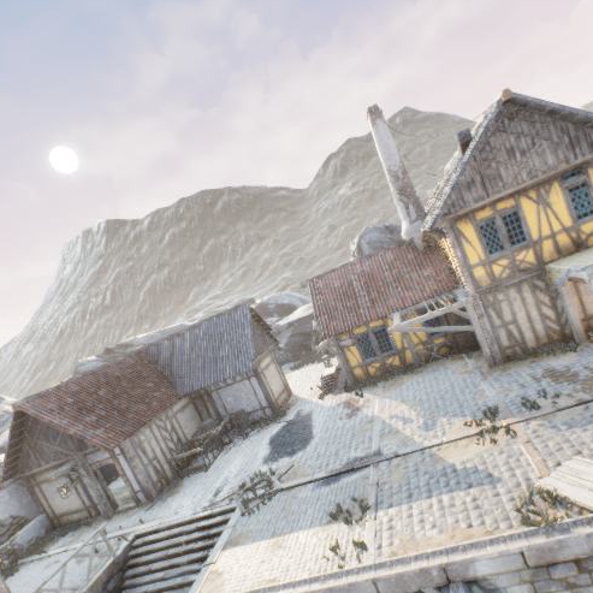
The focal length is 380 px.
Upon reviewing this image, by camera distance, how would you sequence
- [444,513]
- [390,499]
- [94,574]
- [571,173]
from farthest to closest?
[571,173]
[94,574]
[390,499]
[444,513]

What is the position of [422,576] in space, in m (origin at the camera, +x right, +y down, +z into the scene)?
(2.45, 5.45, 6.95)

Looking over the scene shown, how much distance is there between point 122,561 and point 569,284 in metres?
18.4

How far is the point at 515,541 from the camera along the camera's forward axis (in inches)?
262

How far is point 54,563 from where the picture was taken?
14.2 m

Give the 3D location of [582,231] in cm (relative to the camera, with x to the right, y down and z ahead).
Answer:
(998, -222, 1303)

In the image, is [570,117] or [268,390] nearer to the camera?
[570,117]

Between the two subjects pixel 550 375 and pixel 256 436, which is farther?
pixel 256 436

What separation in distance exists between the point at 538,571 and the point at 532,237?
35.1ft

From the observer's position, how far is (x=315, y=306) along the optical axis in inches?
776

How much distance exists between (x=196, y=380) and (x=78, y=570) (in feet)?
29.3

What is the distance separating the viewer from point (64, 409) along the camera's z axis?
1615 cm

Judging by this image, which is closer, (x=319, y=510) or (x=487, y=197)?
(x=319, y=510)

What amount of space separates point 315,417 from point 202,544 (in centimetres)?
686

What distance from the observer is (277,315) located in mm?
43083

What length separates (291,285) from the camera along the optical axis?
68.2 meters

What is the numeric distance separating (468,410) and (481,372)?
2920 millimetres

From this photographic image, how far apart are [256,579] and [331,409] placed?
9.11 metres

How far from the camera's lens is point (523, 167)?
13.0 meters

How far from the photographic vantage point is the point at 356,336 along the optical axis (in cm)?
1853

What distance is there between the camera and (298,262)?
80.7 meters

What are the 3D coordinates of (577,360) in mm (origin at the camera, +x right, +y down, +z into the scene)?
(9327, 2138, 12092)

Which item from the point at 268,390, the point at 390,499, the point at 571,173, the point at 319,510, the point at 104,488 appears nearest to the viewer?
the point at 390,499
